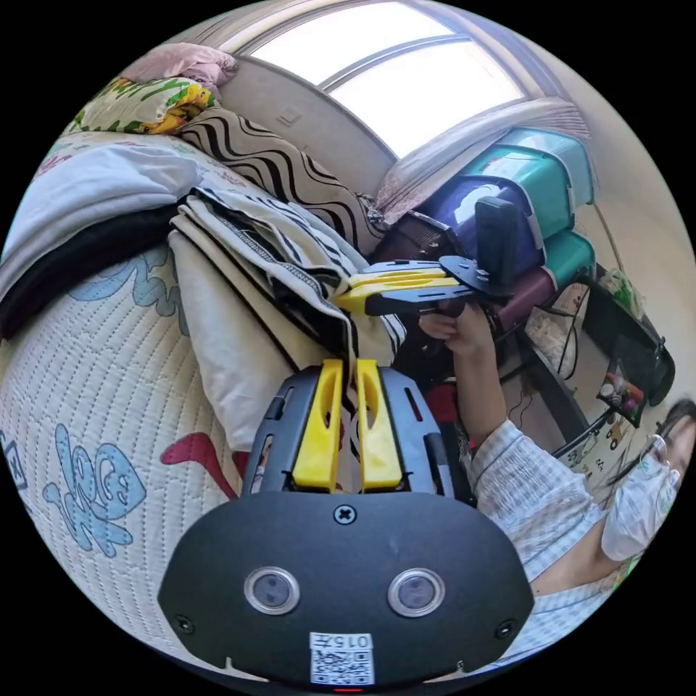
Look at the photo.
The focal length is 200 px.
| spatial distance the surface at column 435, row 330 to the surface at column 308, row 427 | 17.5 cm |
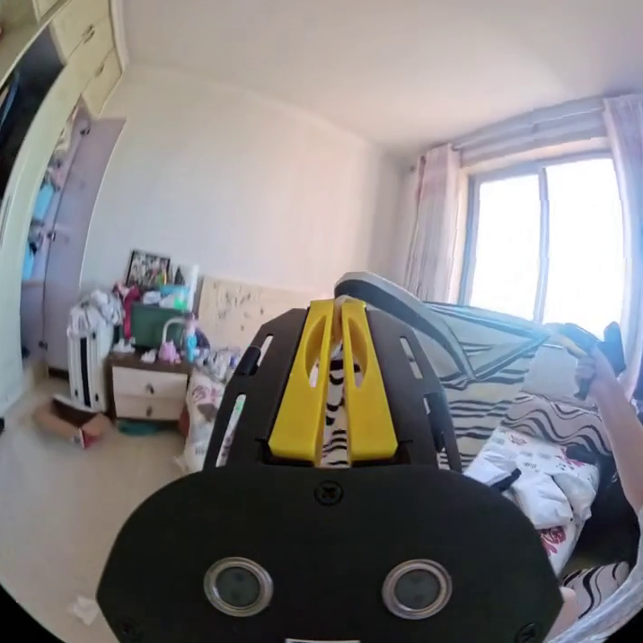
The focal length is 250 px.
| spatial distance the surface at column 315, row 136 to the surface at column 137, row 428 | 304.3 cm |
